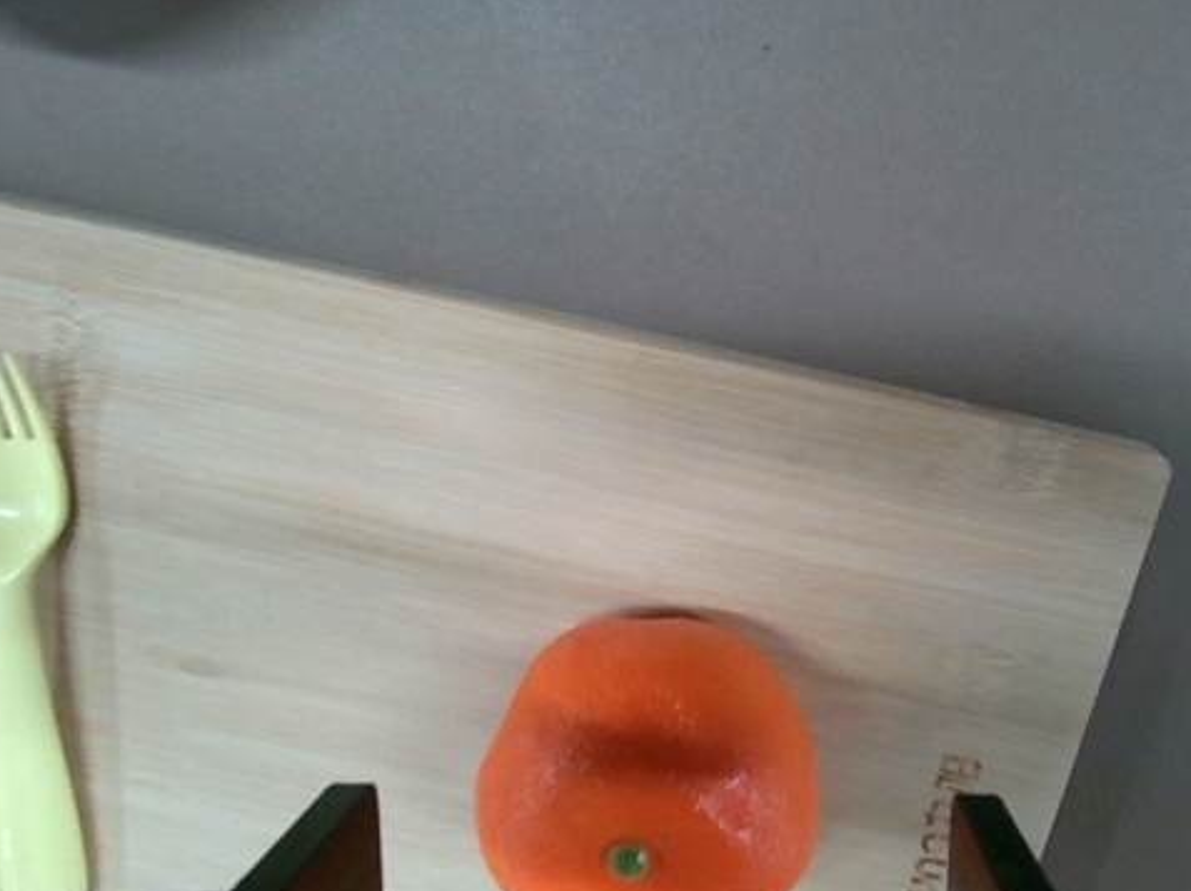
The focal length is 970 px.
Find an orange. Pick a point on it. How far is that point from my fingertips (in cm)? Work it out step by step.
Where the fingertips would meet: at (666, 845), depth ≈ 16.4 cm
Orange: at (650, 779), depth ≈ 19.1 cm
Forward = object depth - fingertip depth = 19.1 - 16.4 = 2.7 cm
Right of the fingertips ≈ -0.5 cm
Down from the fingertips ≈ -0.3 cm
Total distance = sqrt(forward^2 + right^2 + down^2) = sqrt(2.7^2 + (-0.5)^2 + (-0.3)^2) = 2.8 cm
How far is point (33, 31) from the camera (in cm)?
22.5
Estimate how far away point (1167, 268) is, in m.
0.223
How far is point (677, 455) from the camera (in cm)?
22.8
